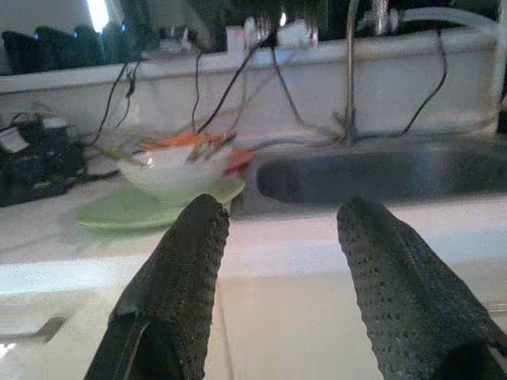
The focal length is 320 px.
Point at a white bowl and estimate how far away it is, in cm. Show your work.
Pixel: (169, 178)
Edge pixels: (131, 183), (227, 167)
Size in the image = sqrt((227 - 131)^2 + (183 - 167)^2) = 97 px
Physical size: about 12.4 cm
Depth = focal length * physical size / size in the image = 320 * 12.4 / 97 = 40.9 cm
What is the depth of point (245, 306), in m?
0.352
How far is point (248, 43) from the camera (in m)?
0.732
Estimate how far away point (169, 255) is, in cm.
7.0
